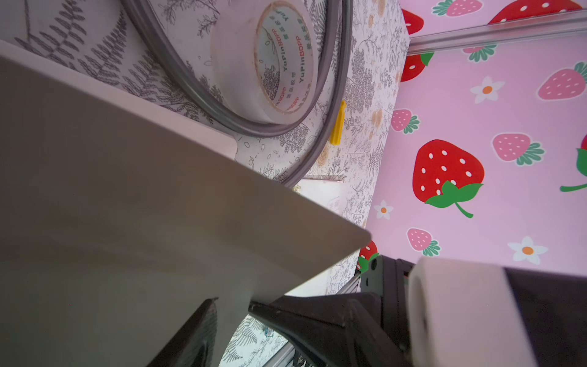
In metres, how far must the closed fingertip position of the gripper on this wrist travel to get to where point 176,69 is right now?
0.161

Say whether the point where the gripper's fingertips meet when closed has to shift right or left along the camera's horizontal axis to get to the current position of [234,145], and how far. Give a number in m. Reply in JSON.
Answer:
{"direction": "left", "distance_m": 0.053}

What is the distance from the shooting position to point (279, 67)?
0.231m

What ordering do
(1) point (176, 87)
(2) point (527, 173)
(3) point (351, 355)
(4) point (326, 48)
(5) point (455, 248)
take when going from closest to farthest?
(3) point (351, 355), (1) point (176, 87), (4) point (326, 48), (2) point (527, 173), (5) point (455, 248)

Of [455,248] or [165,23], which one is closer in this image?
[165,23]

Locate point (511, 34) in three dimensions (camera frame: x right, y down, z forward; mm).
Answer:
(537, -349, 489)

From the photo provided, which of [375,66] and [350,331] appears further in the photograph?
[375,66]

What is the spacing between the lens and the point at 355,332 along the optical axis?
0.272ft

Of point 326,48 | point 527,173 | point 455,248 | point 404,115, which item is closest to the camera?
point 326,48

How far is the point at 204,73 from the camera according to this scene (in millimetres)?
174

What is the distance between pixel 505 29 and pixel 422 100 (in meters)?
0.199

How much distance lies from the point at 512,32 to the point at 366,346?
2.522ft

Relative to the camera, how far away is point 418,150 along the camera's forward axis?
2.061 ft

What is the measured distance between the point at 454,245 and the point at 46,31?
798mm

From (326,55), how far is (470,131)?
0.527 m

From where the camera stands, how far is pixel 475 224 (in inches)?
21.73

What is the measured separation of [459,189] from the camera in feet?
1.871

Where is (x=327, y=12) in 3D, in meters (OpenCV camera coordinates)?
(0.054, -0.217, 0.267)

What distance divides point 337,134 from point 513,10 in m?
0.518

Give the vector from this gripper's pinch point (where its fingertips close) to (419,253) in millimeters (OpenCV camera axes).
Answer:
(411, 132, 539)

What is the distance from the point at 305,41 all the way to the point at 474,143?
0.602 meters

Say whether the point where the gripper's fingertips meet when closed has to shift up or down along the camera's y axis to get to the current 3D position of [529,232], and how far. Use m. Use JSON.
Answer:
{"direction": "down", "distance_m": 0.042}

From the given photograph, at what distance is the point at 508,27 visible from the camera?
0.487 metres

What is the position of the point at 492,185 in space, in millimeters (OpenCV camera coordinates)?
(535, -13, 530)

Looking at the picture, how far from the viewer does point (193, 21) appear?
0.159 metres

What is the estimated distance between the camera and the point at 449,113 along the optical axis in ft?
1.903

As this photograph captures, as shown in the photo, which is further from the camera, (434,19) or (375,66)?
(434,19)
